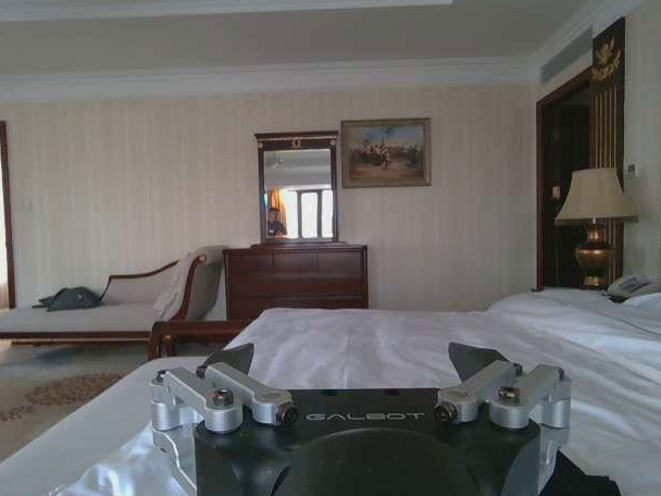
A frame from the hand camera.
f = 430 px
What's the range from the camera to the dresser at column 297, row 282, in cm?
It's about 343 centimeters away.
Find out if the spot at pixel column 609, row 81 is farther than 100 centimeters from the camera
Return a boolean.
true
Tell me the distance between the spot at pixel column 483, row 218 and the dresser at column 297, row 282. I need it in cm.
roughly 178 centimeters
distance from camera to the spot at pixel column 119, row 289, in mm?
3835 millimeters.
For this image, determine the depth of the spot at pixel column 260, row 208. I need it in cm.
Its depth is about 385 centimeters.
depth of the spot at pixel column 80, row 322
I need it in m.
Its depth is about 3.21 meters.
